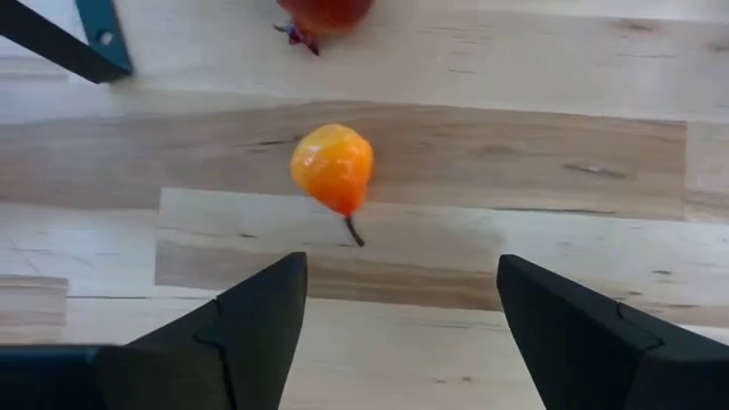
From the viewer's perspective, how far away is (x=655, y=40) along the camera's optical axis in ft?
0.53

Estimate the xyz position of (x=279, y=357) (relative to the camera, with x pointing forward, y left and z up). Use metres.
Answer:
(0.084, 0.020, -0.034)

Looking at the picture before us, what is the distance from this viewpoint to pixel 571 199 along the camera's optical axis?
0.530 ft

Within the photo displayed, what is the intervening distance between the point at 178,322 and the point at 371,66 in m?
0.13

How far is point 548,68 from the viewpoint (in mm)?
162

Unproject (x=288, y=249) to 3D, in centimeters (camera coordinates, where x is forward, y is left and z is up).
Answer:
(16.4, 3.5, -1.9)

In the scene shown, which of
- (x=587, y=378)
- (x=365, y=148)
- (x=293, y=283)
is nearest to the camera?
(x=587, y=378)

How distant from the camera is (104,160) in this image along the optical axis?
166 mm

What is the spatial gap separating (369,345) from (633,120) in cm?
15.4

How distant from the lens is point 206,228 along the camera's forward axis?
165 mm

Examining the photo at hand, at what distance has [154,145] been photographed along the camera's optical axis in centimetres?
16.6

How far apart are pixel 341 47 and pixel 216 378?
5.76 inches

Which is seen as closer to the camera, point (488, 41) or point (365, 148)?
point (365, 148)

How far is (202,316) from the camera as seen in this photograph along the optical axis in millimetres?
67

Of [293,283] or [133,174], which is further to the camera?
[133,174]

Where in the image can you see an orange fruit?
(334,167)

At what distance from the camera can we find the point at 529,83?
16.2 cm

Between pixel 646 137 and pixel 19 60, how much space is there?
284 millimetres
